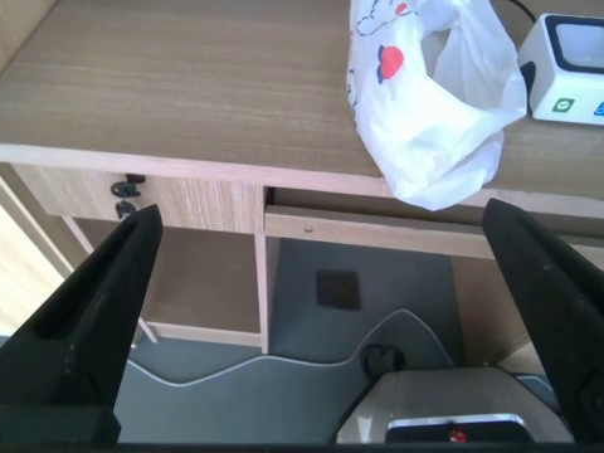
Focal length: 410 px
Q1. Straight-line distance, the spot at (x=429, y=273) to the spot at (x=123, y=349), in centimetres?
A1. Close to 113.9 centimetres.

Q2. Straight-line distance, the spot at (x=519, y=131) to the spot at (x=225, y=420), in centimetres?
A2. Close to 81.8 centimetres.

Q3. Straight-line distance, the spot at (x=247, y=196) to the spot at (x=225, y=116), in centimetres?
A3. Close to 9.3 centimetres.

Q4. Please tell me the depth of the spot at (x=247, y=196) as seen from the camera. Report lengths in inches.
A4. Estimated at 18.8 inches.

